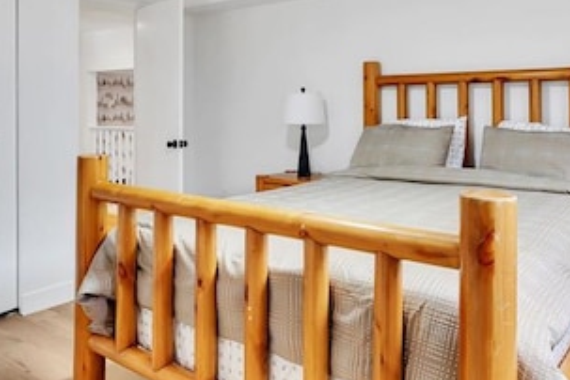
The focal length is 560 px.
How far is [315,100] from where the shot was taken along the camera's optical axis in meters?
3.74

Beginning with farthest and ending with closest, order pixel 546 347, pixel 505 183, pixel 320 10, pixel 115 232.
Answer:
pixel 320 10 > pixel 505 183 > pixel 115 232 > pixel 546 347

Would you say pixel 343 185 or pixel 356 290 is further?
pixel 343 185

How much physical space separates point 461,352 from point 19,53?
281 cm

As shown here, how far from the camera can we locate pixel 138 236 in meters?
1.93

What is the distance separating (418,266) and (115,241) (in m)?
1.09

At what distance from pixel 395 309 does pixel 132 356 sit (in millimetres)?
1033

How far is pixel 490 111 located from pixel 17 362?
2.70 meters

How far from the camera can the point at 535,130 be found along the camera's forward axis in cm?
285

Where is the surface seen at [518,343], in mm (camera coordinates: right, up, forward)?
(488, -312, 1204)

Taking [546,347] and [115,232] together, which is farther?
[115,232]

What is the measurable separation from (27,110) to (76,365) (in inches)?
62.2

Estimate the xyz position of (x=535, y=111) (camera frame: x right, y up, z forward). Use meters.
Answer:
(1.36, 0.43, 2.95)

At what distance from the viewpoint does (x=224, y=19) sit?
4507 millimetres

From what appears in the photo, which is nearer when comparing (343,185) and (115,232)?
(115,232)

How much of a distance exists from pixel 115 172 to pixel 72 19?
3603mm

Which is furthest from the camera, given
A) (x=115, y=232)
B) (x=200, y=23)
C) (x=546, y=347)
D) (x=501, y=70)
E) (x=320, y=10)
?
(x=200, y=23)

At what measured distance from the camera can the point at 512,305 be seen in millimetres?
1097

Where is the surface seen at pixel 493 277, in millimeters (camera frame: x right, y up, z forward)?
(393, -158, 1066)

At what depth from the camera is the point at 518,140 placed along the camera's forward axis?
2833 mm

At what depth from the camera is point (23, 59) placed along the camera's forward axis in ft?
10.00

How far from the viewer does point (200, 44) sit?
4732 mm

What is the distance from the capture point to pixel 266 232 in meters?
1.50
